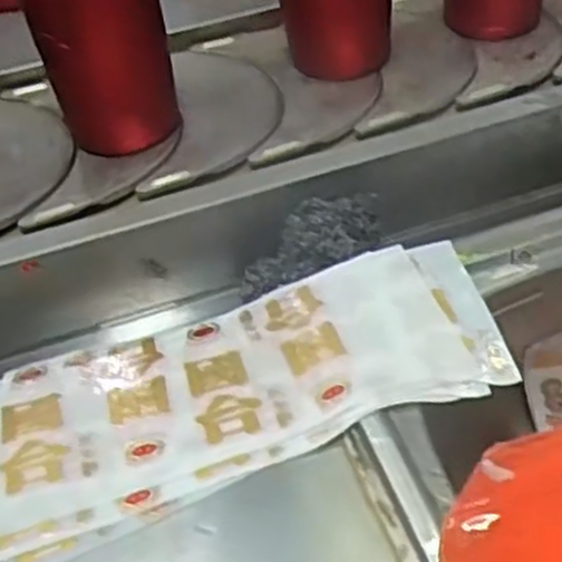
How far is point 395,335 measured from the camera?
1.558ft

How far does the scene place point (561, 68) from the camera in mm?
608

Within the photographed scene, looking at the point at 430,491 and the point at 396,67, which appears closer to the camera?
the point at 430,491

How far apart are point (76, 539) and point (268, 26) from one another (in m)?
0.448

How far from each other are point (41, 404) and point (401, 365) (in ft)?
0.633

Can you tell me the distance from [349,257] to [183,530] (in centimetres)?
18.6

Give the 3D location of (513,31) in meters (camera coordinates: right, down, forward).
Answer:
(0.177, -0.189, 0.650)

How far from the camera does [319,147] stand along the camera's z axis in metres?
0.583

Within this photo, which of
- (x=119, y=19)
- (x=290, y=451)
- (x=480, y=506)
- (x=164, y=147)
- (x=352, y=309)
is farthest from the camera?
(x=164, y=147)

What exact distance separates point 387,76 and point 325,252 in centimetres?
18.3

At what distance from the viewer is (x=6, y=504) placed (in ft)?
1.413

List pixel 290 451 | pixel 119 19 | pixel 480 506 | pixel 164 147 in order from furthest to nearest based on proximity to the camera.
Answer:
pixel 164 147
pixel 119 19
pixel 290 451
pixel 480 506

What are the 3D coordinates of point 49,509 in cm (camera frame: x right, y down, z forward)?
(-11.0, 10.8, 42.9)

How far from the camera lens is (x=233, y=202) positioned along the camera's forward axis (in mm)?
549

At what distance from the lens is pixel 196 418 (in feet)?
1.501

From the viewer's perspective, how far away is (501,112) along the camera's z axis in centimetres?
55.9

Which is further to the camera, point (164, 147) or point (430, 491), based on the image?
point (164, 147)

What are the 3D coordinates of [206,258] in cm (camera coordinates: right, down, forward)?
(-4.7, -1.5, 56.4)

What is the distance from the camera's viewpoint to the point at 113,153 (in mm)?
591

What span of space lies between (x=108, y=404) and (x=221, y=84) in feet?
0.939

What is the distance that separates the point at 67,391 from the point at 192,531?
4.54 inches

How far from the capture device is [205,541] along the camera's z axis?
41.2 centimetres

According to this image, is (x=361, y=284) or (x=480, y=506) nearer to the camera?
(x=480, y=506)
